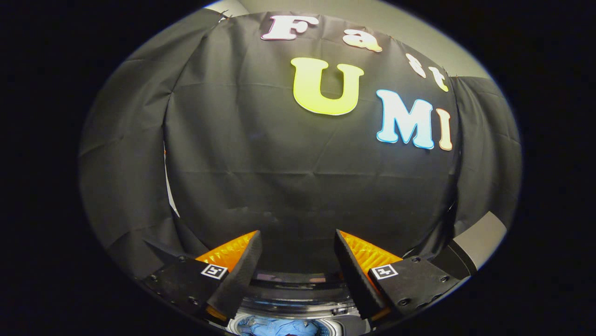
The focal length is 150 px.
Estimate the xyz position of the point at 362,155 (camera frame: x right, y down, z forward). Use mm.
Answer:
(256, -92, 600)

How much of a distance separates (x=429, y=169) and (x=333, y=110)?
64.7 cm

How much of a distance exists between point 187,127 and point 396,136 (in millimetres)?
864

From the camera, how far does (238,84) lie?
0.44 m

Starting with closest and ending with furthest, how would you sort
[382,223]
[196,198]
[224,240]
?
[196,198] < [224,240] < [382,223]

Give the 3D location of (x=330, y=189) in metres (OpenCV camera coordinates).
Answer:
(0.122, 0.074, 0.626)

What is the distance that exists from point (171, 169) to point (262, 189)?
383 millimetres

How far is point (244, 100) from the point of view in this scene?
0.47m

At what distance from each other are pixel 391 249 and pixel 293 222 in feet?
2.43

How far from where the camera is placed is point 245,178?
555mm

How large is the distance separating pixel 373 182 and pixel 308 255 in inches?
21.70

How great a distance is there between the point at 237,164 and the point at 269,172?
12.6 centimetres

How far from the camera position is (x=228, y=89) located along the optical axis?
43.0 cm

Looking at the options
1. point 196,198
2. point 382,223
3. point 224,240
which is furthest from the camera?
point 382,223

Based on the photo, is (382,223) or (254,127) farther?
(382,223)

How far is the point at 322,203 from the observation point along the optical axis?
0.64 meters

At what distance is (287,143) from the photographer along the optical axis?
559mm

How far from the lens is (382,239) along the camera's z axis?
2.403ft

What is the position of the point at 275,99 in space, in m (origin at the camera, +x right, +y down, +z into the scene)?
(-0.097, -0.324, 0.505)

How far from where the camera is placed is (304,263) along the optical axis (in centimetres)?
73.8

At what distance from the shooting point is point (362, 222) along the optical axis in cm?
68.4

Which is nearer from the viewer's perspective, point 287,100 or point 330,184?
point 287,100

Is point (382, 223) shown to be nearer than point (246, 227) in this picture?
No
